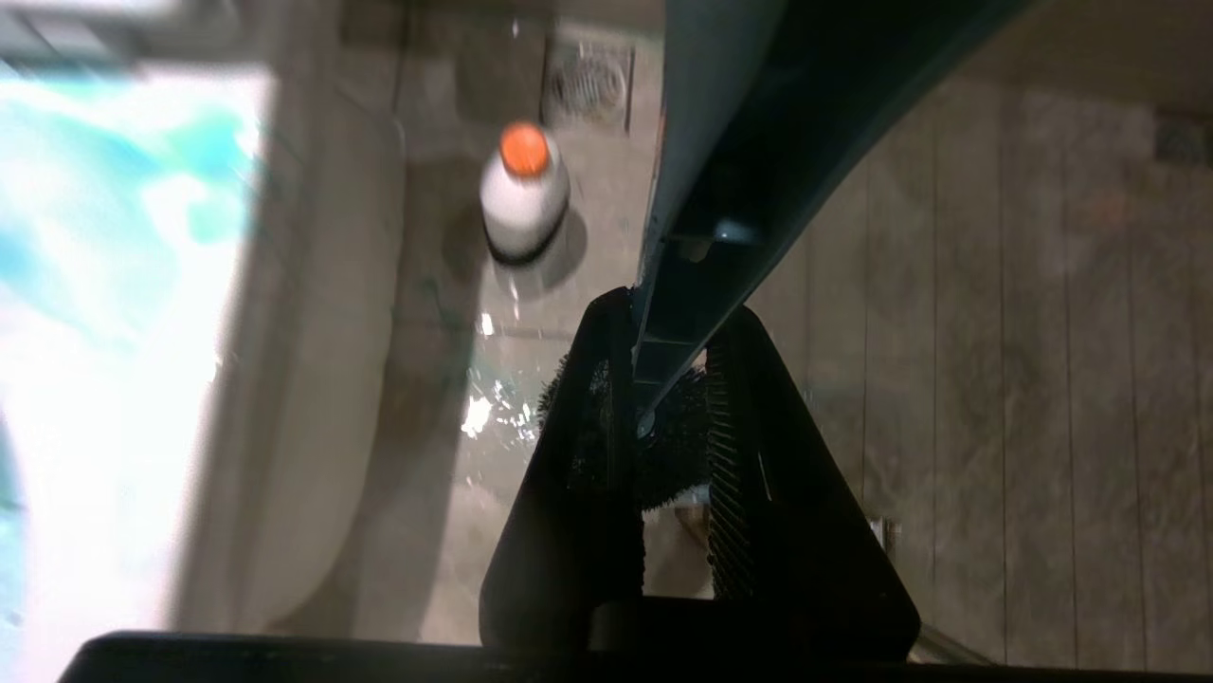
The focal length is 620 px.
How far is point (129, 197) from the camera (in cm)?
23.8
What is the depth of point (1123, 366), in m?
0.70
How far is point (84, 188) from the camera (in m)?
0.24
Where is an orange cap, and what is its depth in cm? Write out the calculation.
Location: (524, 143)
Opposite edges: (524, 122), (524, 176)
Span in pixels = 176 − 122 = 54 px
True span ≈ 3.4 cm
Distance = focal length × true span / span in pixels = 620 × 3.4 / 54 = 39.0 cm
